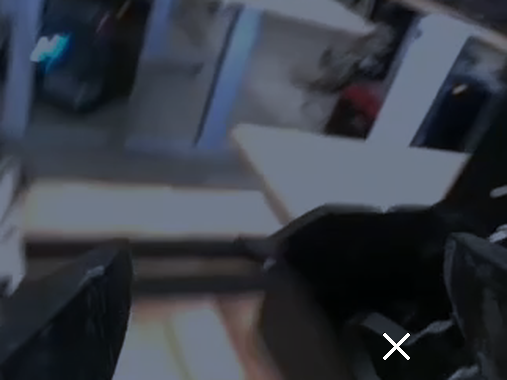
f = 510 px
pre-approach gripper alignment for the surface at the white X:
Right 0.048 metres, then down 0.068 metres.
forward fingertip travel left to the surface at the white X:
0.059 metres.
